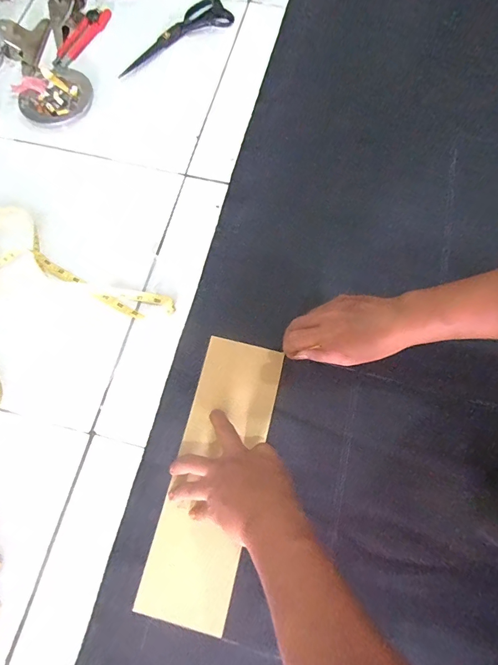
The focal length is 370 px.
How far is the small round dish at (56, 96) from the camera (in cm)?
60.8
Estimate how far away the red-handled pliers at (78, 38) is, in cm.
64.6
